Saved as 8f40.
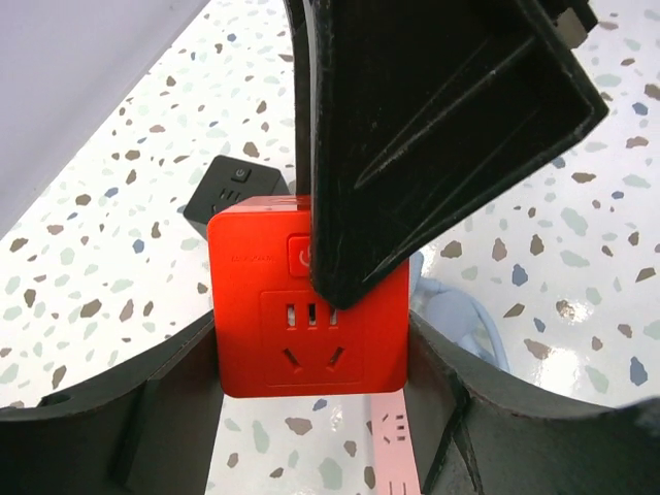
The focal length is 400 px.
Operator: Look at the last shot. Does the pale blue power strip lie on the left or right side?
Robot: Right.
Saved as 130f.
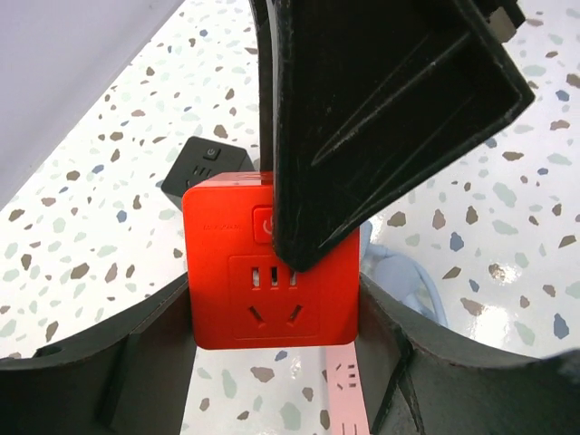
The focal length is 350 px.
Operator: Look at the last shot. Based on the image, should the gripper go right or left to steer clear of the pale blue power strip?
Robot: Left.
